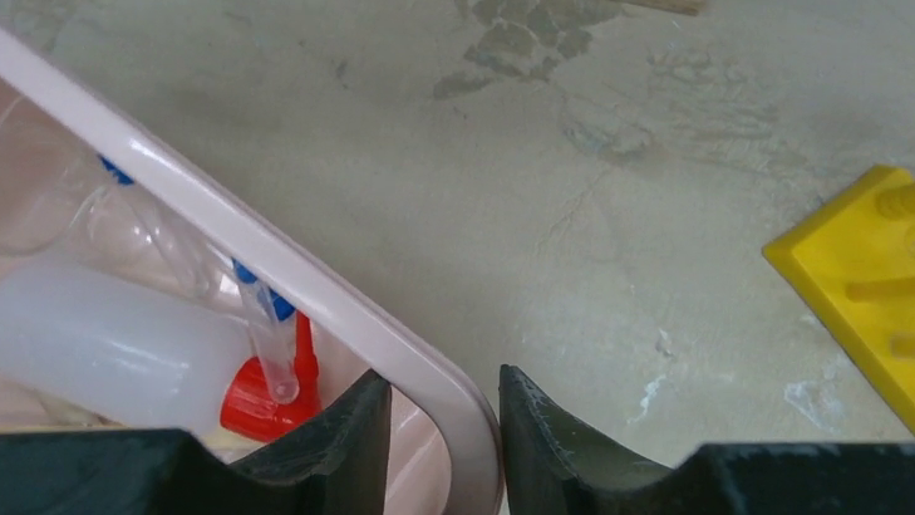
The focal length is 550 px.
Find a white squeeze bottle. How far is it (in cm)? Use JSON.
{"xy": [96, 339], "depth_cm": 23.8}
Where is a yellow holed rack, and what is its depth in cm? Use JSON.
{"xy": [876, 260], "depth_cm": 26.2}
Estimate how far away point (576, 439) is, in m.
0.090
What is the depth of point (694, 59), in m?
0.294
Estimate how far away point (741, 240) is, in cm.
27.9
